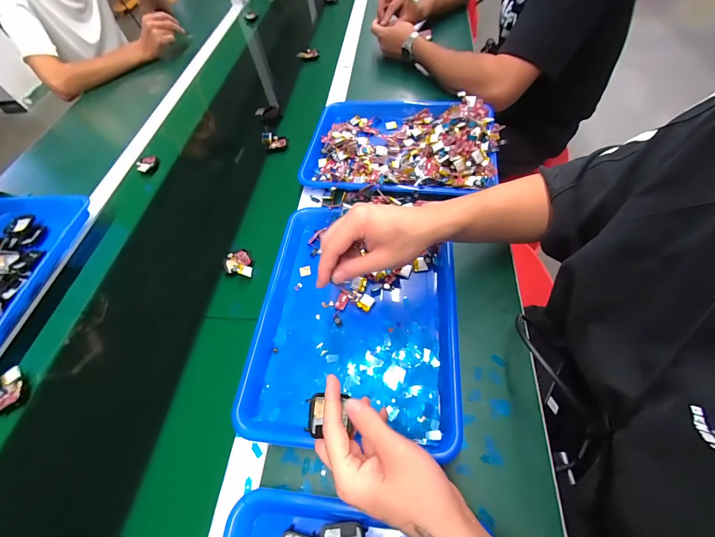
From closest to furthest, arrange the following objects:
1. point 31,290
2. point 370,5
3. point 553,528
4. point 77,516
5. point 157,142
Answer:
1. point 553,528
2. point 31,290
3. point 77,516
4. point 370,5
5. point 157,142

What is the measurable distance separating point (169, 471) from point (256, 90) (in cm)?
129.3

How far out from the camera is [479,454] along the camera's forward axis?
33.1 centimetres

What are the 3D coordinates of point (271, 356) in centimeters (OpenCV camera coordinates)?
(-11.0, 11.3, 40.4)

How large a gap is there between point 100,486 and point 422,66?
3.952ft

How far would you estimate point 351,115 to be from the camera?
0.644 meters

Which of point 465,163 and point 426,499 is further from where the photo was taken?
point 465,163

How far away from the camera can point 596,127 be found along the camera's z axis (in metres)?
1.524

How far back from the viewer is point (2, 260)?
502 millimetres

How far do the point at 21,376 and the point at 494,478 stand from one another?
0.613 m

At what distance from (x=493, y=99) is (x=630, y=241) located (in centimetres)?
45.8

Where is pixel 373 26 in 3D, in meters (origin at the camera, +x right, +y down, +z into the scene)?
(0.038, -0.564, 0.734)

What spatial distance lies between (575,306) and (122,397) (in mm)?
1039

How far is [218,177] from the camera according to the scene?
1.455 metres

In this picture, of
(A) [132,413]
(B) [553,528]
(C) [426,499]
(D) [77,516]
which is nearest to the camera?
(C) [426,499]

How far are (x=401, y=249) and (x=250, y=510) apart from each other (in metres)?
0.293

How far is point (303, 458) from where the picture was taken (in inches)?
13.65

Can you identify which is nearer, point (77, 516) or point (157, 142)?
point (77, 516)

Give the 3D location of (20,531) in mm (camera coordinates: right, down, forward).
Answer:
(-651, 509, 609)

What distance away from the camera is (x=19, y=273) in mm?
496

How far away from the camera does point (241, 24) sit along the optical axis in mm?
1031

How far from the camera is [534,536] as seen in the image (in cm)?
29.4

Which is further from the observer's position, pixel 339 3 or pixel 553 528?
pixel 339 3
